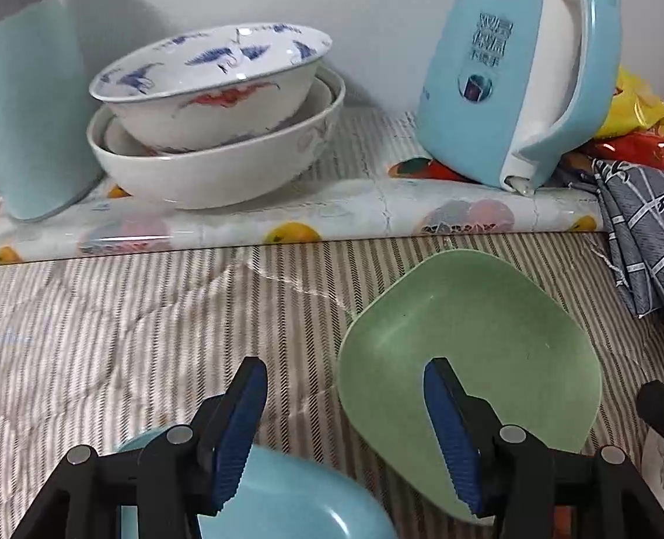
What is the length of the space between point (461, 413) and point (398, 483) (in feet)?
0.350

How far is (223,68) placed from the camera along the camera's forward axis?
0.939ft

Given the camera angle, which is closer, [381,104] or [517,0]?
[517,0]

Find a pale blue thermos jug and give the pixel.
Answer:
(19, 91)

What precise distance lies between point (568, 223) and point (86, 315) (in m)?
0.377

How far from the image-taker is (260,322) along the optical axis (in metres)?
0.211

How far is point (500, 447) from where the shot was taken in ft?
0.225

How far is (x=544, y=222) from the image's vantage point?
0.249 m

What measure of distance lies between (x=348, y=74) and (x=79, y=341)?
34.7 cm

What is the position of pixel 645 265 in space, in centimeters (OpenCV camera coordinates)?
(26.2, -0.4, 21.6)

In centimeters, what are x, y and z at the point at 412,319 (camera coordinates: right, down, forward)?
(4.9, 3.1, 21.4)

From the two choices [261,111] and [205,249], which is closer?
[261,111]

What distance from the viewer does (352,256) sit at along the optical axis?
24.2 centimetres

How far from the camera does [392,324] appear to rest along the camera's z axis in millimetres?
207

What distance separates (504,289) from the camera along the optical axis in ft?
0.691

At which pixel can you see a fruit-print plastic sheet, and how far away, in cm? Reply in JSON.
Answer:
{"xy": [293, 225], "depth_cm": 23.0}

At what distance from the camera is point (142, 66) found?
0.242 m

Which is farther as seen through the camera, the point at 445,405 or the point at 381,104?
the point at 381,104

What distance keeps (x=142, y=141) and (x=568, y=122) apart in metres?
0.271
